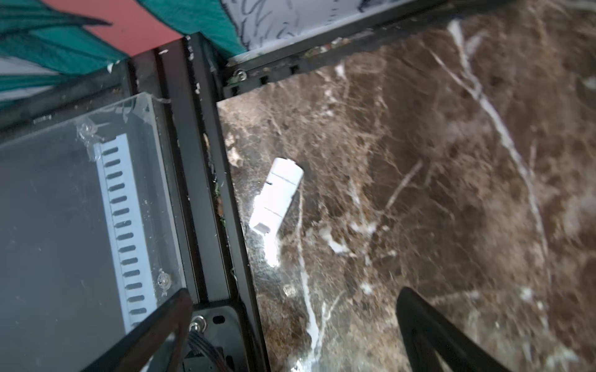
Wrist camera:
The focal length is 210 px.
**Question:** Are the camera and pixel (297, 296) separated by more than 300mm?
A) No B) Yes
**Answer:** A

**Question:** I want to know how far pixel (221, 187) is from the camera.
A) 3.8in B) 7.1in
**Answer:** B

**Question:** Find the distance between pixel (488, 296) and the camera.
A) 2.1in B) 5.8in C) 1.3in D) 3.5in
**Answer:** B

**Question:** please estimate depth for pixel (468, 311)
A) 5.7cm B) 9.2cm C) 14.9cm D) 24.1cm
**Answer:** C

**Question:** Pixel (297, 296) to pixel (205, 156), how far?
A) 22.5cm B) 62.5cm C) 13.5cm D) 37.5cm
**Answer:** C

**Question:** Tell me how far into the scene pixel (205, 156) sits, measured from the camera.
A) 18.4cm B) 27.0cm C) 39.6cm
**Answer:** A

